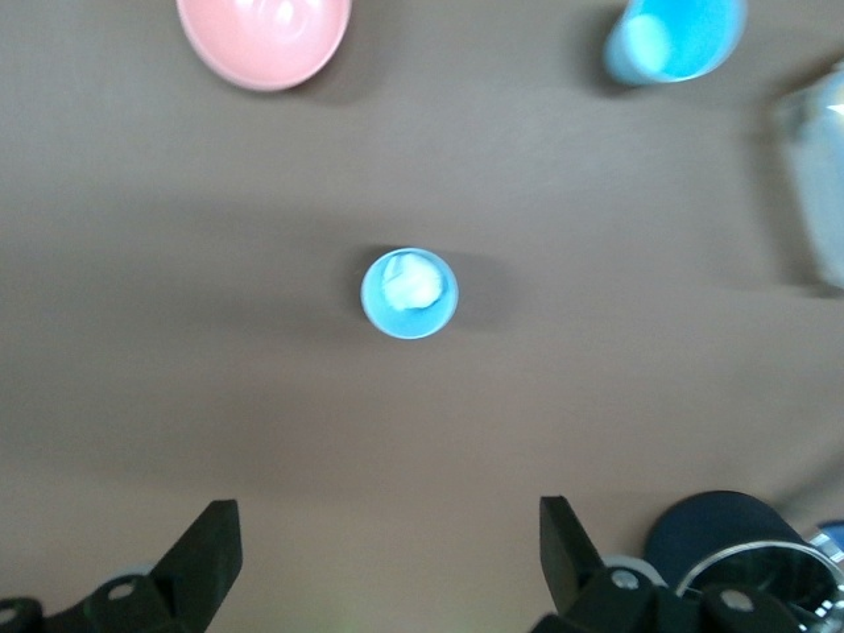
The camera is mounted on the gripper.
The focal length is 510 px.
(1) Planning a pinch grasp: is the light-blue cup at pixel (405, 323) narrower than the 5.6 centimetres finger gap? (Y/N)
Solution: N
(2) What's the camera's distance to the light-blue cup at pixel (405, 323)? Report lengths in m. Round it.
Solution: 0.48 metres
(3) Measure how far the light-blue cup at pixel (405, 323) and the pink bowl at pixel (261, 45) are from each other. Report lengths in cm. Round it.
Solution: 27 centimetres
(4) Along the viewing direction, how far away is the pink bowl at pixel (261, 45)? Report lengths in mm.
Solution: 439 millimetres
